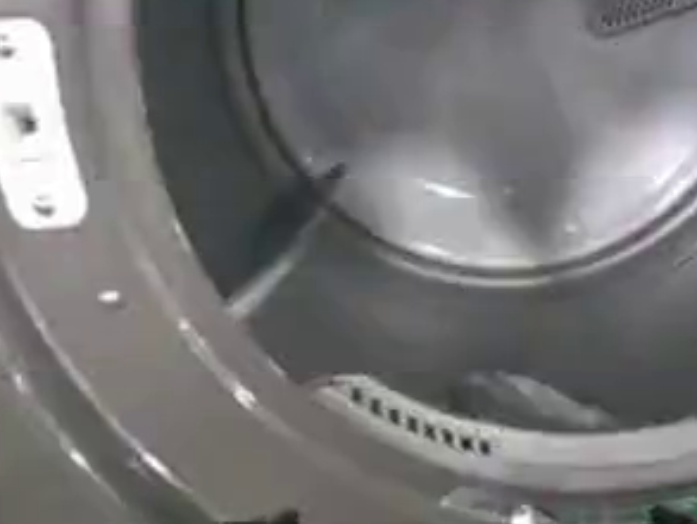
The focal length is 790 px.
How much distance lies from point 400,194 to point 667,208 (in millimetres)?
22

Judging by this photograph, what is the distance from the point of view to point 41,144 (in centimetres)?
2.4

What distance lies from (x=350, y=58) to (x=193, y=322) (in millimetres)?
46

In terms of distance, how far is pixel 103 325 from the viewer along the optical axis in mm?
25

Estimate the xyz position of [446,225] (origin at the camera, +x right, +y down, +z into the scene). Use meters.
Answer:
(0.008, -0.003, 0.067)

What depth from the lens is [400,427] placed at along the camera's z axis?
27 millimetres

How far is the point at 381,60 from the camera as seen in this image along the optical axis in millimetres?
66

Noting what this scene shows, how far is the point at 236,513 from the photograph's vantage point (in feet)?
0.086

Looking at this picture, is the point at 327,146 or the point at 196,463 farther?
the point at 327,146

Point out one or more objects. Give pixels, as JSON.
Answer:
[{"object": "clothes", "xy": [529, 401]}]

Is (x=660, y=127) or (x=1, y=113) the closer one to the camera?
(x=1, y=113)

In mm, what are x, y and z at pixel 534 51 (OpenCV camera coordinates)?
(15, -17, 64)

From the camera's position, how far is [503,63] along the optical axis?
6.5cm

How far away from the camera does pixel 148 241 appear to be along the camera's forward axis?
25mm

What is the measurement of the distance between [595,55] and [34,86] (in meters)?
0.050

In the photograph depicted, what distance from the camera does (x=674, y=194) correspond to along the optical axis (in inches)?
2.38

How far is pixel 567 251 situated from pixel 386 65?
0.022 meters

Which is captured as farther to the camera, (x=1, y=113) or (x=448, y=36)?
(x=448, y=36)
